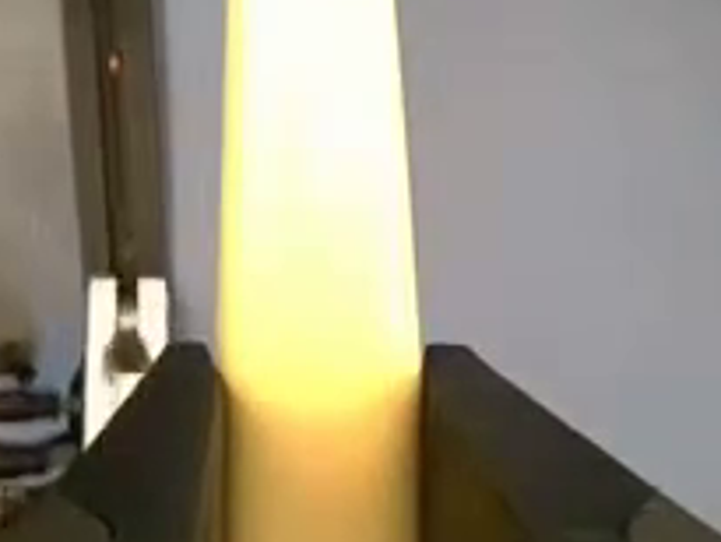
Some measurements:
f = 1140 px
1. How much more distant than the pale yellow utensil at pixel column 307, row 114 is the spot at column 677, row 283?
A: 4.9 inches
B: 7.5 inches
B
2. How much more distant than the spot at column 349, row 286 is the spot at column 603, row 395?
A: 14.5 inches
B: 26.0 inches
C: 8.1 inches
C
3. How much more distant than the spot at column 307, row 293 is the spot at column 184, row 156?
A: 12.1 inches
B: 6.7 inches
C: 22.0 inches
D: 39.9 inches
B
